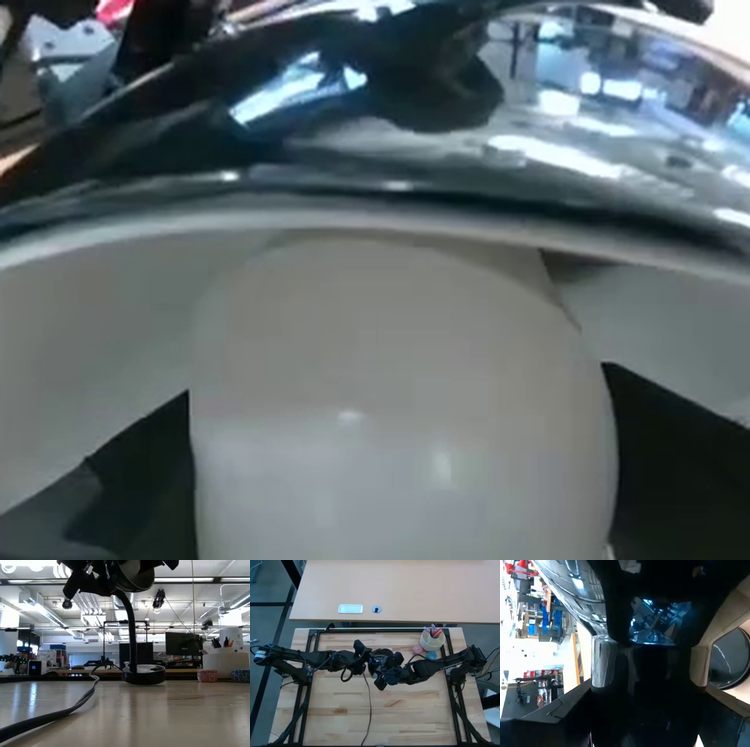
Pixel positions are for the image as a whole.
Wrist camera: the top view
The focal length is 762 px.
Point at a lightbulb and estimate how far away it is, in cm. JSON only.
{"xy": [400, 448], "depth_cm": 7.3}
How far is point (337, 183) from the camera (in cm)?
6.9
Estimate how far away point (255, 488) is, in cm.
7.5
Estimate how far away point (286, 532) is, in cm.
7.5
